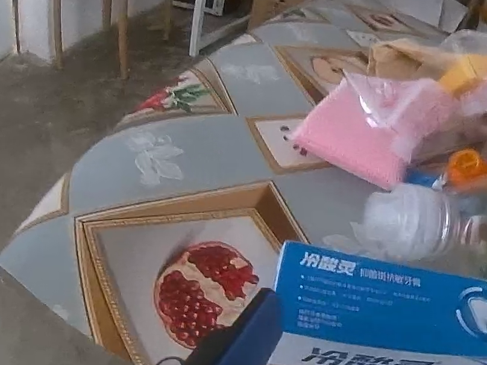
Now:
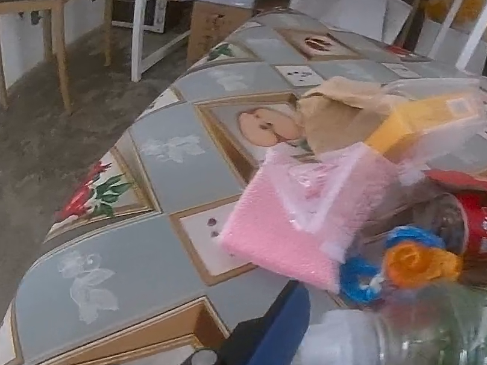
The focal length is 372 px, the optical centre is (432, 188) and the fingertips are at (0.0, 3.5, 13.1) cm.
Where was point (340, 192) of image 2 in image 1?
[412, 103]
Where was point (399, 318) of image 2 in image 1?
[462, 199]
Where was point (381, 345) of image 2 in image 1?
[446, 220]
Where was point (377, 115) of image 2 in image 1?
[440, 69]
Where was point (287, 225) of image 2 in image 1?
[361, 124]
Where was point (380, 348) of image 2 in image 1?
[443, 223]
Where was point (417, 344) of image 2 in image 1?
[478, 222]
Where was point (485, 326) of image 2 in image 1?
out of view
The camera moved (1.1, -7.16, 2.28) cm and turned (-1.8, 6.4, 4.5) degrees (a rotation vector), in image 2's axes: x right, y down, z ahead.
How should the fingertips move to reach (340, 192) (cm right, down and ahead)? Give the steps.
Same point in image 1: (412, 103)
Lens distortion: small
Corrected for the turn = (412, 103) rotated by (1.8, -6.4, -4.5) degrees = (362, 93)
Disparity in y = 93 − 192 = -99 px
Pixels from centre = 93 − 188 = -95 px
Depth = (focal length × move down − pixels from centre × move ahead) / disparity = (372 × (-7.16) − (-95) × 2.28) / (-99) = (-2663.52 − (-216.6)) / (-99) = -2446.92 / (-99) = 24.7 cm
Right of the camera = (x − centre x) × depth / focal length = (340 − 432) × 24.7 / 372 = -6.1 cm
Down from the camera = (y − centre y) × depth / focal length = (192 − 188) × 24.7 / 372 = 0.3 cm
Offset = (right, down, depth) − fingertips = (-6.1, 0.3, 24.7) − (0.0, 3.5, 13.1) = (-6.1, -3.2, 11.6) cm
Is that point where the fingertips would close? no
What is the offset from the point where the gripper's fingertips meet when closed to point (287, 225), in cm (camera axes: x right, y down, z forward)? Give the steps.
Same point in image 1: (361, 124)
Lens distortion: small
Corrected for the turn = (361, 124) rotated by (1.8, -6.4, -4.5) degrees = (311, 118)
Disparity in y = 118 − 225 = -107 px
Pixels from centre = 118 − 188 = -70 px
Depth = (focal length × move down − pixels from centre × move ahead) / disparity = (372 × (-7.16) − (-70) × 2.28) / (-107) = (-2663.52 − (-159.6)) / (-107) = -2503.92 / (-107) = 23.4 cm
Right of the camera ≈ -9.7 cm
Down from the camera ≈ 2.4 cm
Offset = (right, down, depth) − fingertips = (-9.7, 2.4, 23.4) − (0.0, 3.5, 13.1) = (-9.7, -1.1, 10.3) cm
Is that point where the fingertips would close? no
